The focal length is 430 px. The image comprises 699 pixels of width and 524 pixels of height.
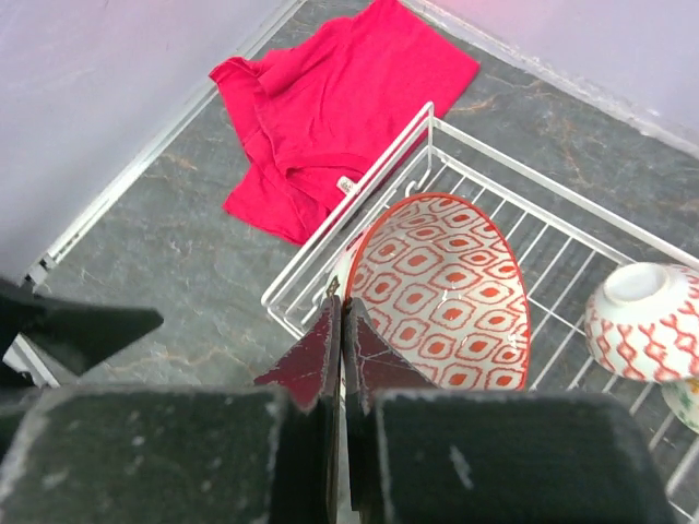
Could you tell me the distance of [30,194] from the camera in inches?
23.54

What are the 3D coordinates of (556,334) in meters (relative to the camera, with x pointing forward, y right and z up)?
(0.458, 0.224, -0.077)

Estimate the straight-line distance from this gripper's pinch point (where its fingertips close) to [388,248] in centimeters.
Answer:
4.9

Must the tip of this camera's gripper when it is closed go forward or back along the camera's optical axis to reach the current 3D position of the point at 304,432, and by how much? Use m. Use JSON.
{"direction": "back", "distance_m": 0.106}

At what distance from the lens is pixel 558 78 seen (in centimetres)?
53.8

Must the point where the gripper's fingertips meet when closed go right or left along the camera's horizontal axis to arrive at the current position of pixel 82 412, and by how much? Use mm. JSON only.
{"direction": "left", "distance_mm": 19}

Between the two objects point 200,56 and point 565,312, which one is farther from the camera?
point 200,56

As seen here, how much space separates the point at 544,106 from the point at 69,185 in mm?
678

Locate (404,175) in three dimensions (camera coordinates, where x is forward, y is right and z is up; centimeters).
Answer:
(52.7, 6.8, 10.9)

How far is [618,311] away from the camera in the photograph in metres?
0.350

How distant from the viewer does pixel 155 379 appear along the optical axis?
0.522 m

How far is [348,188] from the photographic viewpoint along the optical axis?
51.6cm

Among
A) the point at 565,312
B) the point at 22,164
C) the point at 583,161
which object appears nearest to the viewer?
the point at 565,312

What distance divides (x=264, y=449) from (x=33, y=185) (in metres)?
0.723

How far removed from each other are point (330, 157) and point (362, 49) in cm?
17.9

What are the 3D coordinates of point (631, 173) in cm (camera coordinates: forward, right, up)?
(49.6, 33.2, 10.6)

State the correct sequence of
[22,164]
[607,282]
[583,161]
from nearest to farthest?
[607,282], [583,161], [22,164]

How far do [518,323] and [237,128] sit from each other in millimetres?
525

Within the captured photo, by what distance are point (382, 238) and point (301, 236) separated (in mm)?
355

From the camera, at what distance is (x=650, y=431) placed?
41.8 centimetres

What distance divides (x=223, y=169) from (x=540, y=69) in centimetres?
44.3

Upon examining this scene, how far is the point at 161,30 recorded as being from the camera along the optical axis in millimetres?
597

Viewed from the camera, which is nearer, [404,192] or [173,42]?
[404,192]

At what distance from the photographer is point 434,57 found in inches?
22.92

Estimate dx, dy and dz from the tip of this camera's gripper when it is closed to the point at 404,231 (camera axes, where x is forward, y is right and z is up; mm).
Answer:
(39, 26, 31)

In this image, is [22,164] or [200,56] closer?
[22,164]

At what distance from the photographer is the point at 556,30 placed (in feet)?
1.617
